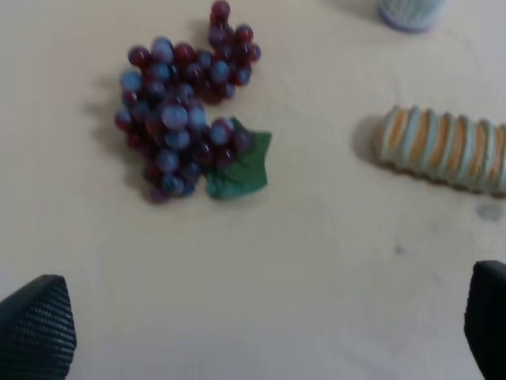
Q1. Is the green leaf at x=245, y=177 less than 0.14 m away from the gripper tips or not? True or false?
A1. False

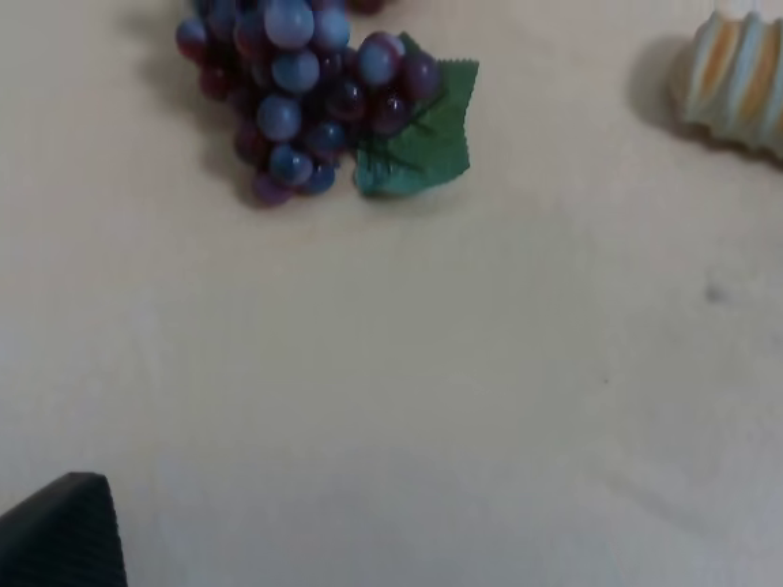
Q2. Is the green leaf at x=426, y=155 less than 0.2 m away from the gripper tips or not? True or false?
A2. False

